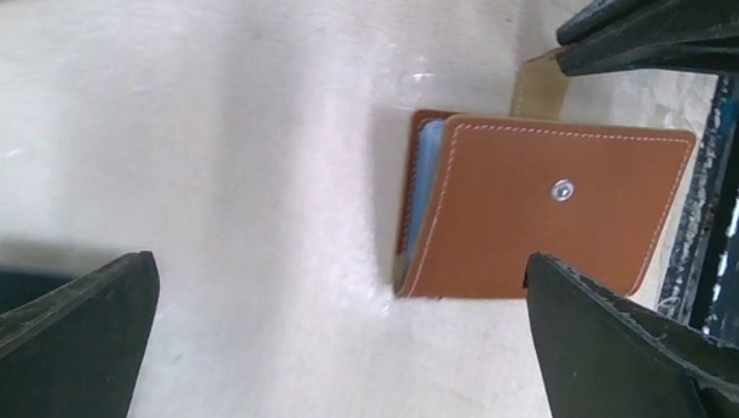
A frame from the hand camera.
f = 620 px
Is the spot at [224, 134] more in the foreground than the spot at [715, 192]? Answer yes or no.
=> Yes.
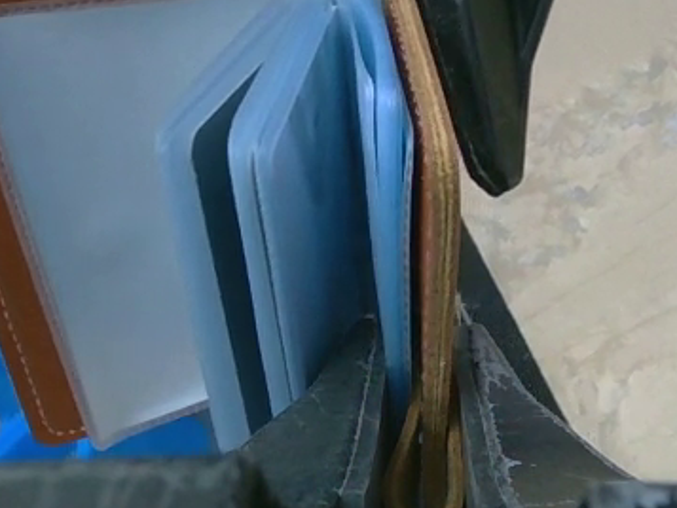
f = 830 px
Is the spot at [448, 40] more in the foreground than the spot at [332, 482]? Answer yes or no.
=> No.
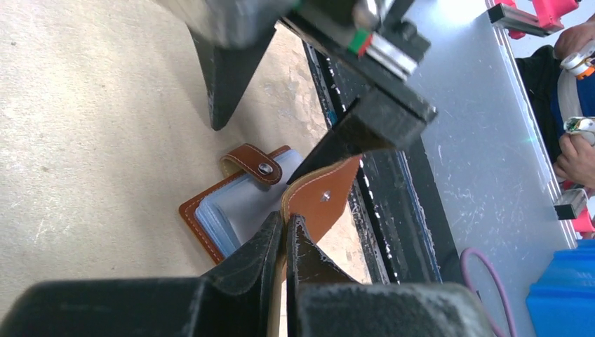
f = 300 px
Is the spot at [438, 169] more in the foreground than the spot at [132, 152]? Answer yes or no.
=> No.
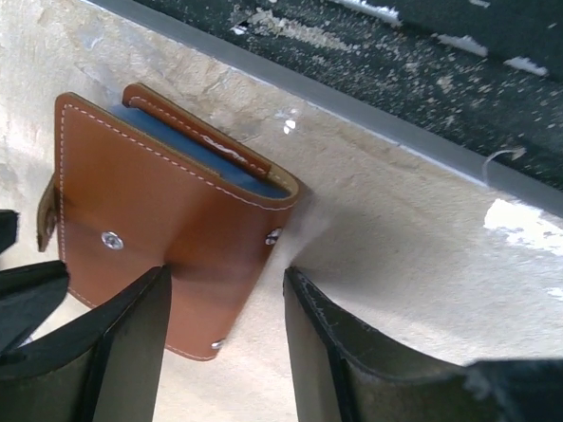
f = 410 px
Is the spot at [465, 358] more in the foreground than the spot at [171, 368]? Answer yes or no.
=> Yes.
